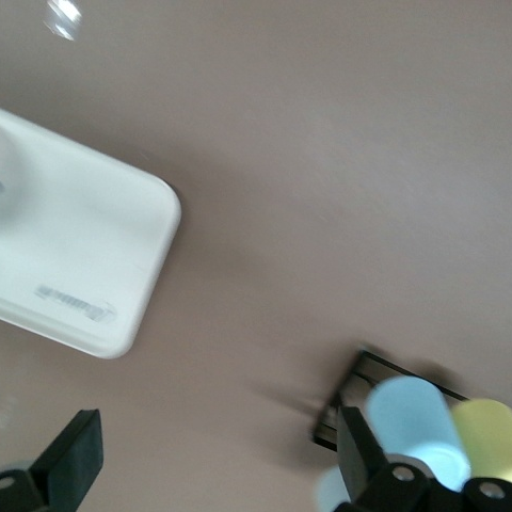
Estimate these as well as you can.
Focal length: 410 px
1. The light blue handleless tapered cup at (x=406, y=410) is how far from the camera?
Options: 25 cm | 58 cm | 16 cm | 38 cm
38 cm
2. Could you tell me how far to the left or right the light blue handleless tapered cup at (x=406, y=410) is from the fingers?
Options: 16 cm to the left | 16 cm to the right
16 cm to the right
